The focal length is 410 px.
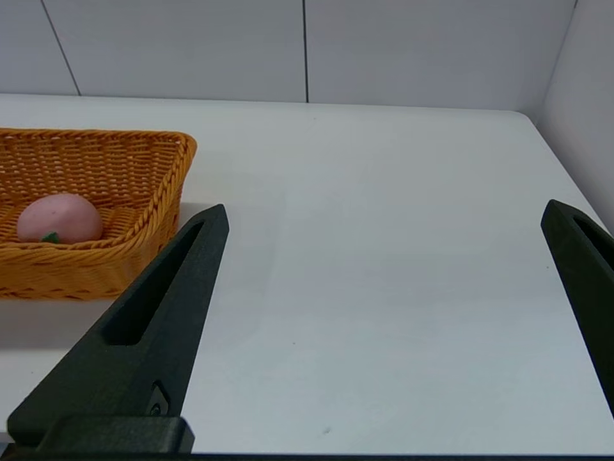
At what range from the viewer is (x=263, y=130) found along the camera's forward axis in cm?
61.3

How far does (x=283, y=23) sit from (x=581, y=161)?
0.47 meters

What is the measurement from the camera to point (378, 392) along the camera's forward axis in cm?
28.1

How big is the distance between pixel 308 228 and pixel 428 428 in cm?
22.6

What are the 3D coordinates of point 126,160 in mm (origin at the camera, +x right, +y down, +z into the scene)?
(-183, -72, 443)

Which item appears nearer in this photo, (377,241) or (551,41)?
(377,241)

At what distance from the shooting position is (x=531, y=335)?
1.009 ft

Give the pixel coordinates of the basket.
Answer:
(147, 193)

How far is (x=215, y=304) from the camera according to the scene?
0.35 meters

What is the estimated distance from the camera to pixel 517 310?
327 mm

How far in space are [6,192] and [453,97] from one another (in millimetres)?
613

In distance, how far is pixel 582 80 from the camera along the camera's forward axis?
528 mm

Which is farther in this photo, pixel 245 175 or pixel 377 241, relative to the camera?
pixel 245 175

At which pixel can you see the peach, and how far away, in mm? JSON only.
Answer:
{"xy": [61, 218], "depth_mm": 395}

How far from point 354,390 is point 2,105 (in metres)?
0.75

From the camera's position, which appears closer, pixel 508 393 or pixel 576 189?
pixel 508 393

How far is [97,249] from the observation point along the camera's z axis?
1.037 ft

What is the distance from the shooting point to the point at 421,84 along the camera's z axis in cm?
64.7

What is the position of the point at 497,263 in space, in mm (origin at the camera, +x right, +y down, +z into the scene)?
(180, 31, 373)
